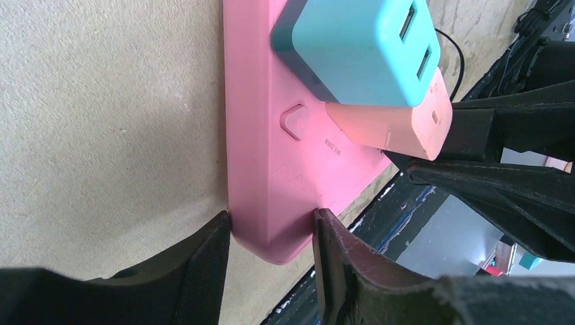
<question>The spot at pixel (1, 196) is less than 2 inches from camera, true? (Y/N)</question>
<answer>N</answer>
<question>Distance of the pink socket strip located at (264, 135) relative to the spot at pixel (495, 244), in inches?</question>
<answer>Roughly 29.5 inches</answer>
<question>Tell me the distance between the camera and the pink socket strip located at (264, 135). Report lengths in inches.</question>
<answer>Roughly 4.5 inches</answer>
